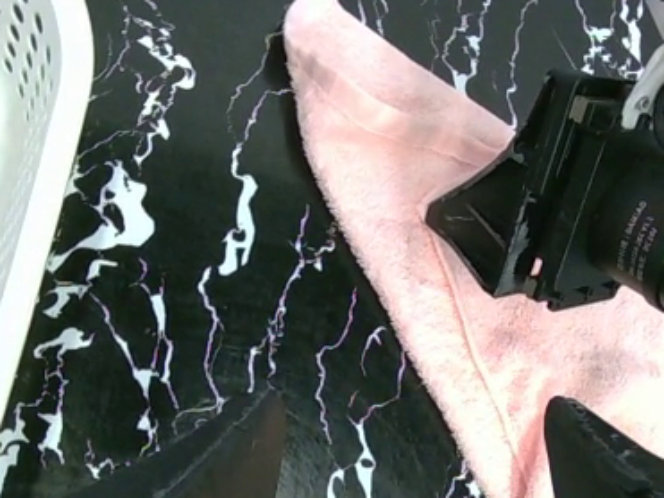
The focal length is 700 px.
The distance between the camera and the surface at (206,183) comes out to 353 millimetres.
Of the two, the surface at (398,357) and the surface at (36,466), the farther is the surface at (398,357).
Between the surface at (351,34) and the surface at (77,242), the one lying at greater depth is the surface at (351,34).
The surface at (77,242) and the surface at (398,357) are 163 millimetres apart.
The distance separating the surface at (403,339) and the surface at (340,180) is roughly 88 millimetres.
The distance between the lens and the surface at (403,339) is 365 millimetres.
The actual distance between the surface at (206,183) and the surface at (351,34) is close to 114 millimetres.
